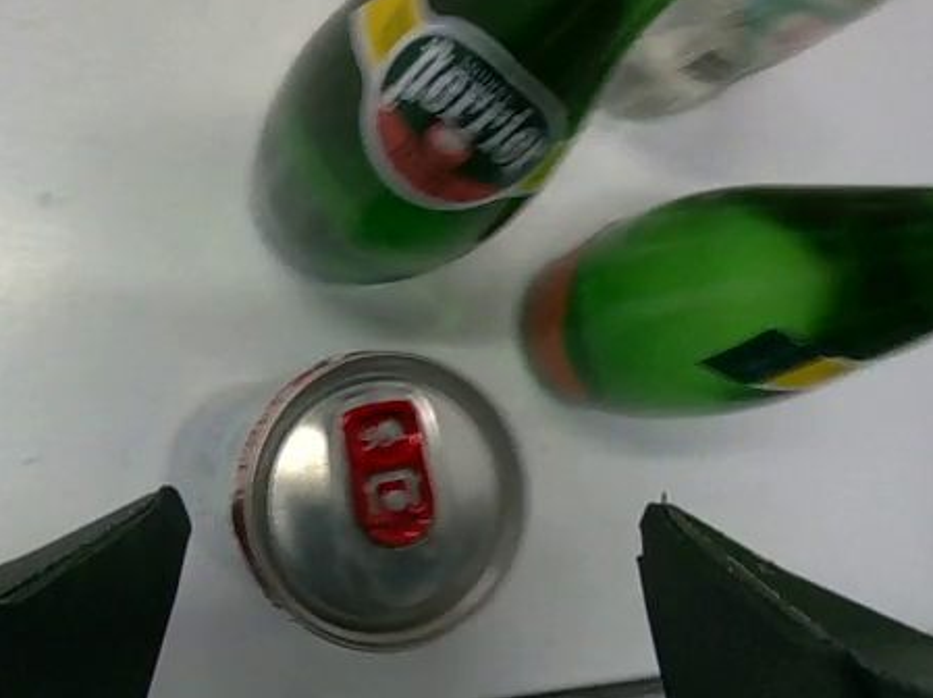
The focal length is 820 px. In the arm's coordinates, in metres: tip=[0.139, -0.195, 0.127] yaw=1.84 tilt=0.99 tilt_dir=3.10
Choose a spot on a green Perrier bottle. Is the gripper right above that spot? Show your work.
Green Perrier bottle: pixel (429, 109)
Spot straight below the gripper: (331, 502)
Offset right in the image ≈ 0.004 m
Offset up in the image ≈ 0.078 m
Image right, in the arm's axes = (cos(yaw), sin(yaw)) = (cos(1.84), sin(1.84)) = (-0.266, 0.964)
Image up, in the arm's axes = (-sin(yaw), cos(yaw)) = (-0.964, -0.266)
Move = offset right × image right + offset up × image up = 0.004 × (-0.266, 0.964) + 0.078 × (-0.964, -0.266) = (-0.076, -0.017) m
Goal = tip + move = (0.139, -0.195) + (-0.076, -0.017) = (0.063, -0.212) m
Distance to move = √((-0.076)² + (-0.017)²) = 0.078 m
Lined up (within 0.02 m)? 0.078 ≥ 0.02, so no
